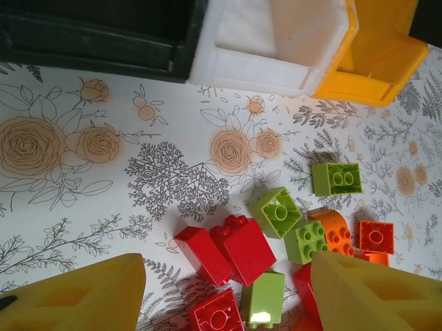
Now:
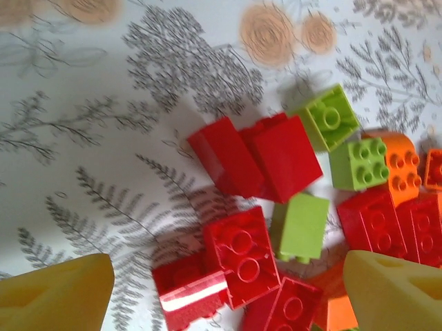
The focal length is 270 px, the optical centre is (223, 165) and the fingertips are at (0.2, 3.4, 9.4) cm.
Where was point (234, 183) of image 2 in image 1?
[210, 275]
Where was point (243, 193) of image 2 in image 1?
[217, 283]
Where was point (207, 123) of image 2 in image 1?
[188, 225]
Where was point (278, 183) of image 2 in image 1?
[243, 272]
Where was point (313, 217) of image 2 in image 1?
[272, 291]
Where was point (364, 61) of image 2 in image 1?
[305, 158]
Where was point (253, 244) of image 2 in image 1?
[228, 318]
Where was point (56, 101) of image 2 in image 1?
[76, 223]
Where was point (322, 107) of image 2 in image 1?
[272, 206]
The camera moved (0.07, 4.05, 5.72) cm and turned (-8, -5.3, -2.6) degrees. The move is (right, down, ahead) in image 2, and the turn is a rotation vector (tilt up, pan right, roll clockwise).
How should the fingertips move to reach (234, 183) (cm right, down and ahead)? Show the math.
Match in image 1: (210, 275)
Lens distortion: small
With the camera's turn undone = (210, 275) rotated by (8, 5.3, 2.6) degrees = (231, 233)
Shift in y = 233 - 183 = 50 px
Pixels from centre = 233 - 165 = 68 px
Depth = (focal length * move down - pixels from centre * move ahead) / shift = (270 * 4.05 - 68 * 5.72) / 50 = (1093.5 - 388.96) / 50 = 704.54 / 50 = 14.1 cm
Right of the camera = (x - centre x) * depth / focal length = (234 - 223) * 14.1 / 270 = 0.6 cm
Down from the camera = (y - centre y) * depth / focal length = (183 - 165) * 14.1 / 270 = 0.9 cm
Offset = (right, down, depth) - fingertips = (0.6, 0.9, 14.1) - (0.2, 3.4, 9.4) = (0.4, -2.5, 4.7) cm
If I closed now, would that point be between the fingertips? no
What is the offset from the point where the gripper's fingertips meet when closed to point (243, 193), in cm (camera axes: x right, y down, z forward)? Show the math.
Match in image 1: (217, 283)
Lens distortion: small
With the camera's turn undone = (217, 283) rotated by (8, 5.3, 2.6) degrees = (237, 241)
Shift in y = 241 - 193 = 48 px
Pixels from centre = 241 - 165 = 76 px
Depth = (focal length * move down - pixels from centre * move ahead) / shift = (270 * 4.05 - 76 * 5.72) / 48 = (1093.5 - 434.72) / 48 = 658.78 / 48 = 13.7 cm
Right of the camera = (x - centre x) * depth / focal length = (243 - 223) * 13.7 / 270 = 1.0 cm
Down from the camera = (y - centre y) * depth / focal length = (193 - 165) * 13.7 / 270 = 1.4 cm
Offset = (right, down, depth) - fingertips = (1.0, 1.4, 13.7) - (0.2, 3.4, 9.4) = (0.8, -2.0, 4.3) cm
If I closed now, would that point be between the fingertips? no
